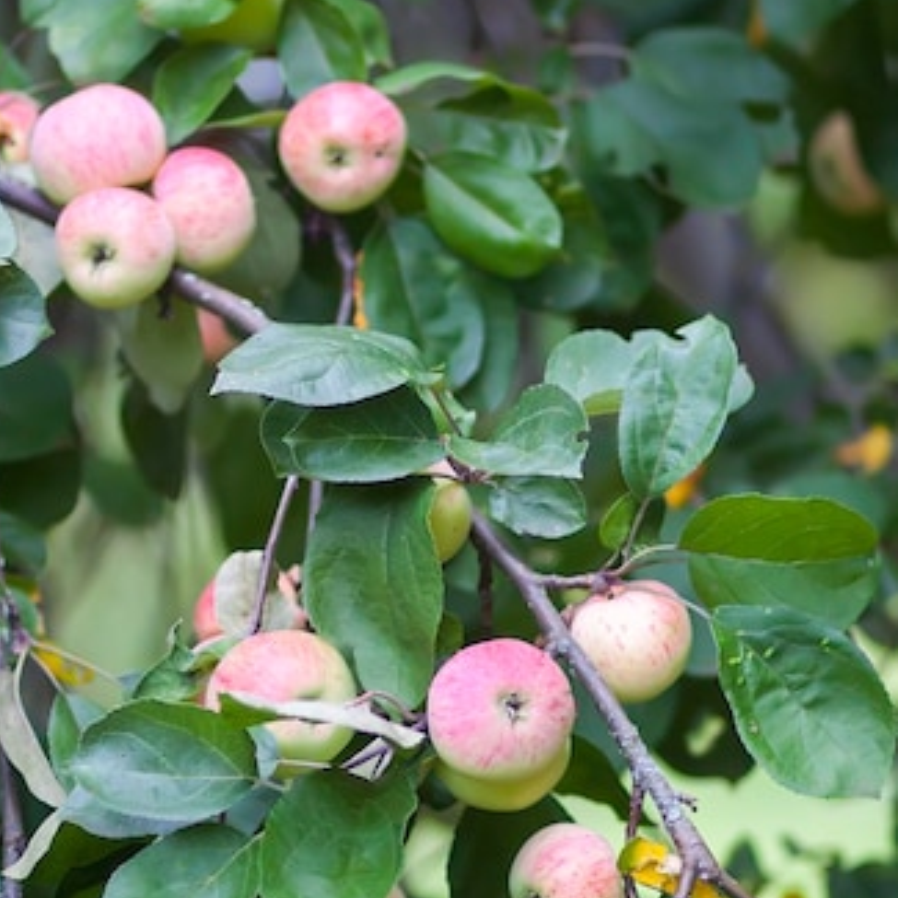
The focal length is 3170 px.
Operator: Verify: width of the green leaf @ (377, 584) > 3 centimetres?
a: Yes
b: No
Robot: a
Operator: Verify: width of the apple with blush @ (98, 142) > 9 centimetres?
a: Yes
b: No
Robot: b
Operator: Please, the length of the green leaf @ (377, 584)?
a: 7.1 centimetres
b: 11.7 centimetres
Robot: a
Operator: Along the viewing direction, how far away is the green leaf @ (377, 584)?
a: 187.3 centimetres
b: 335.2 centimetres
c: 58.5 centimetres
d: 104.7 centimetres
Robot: d
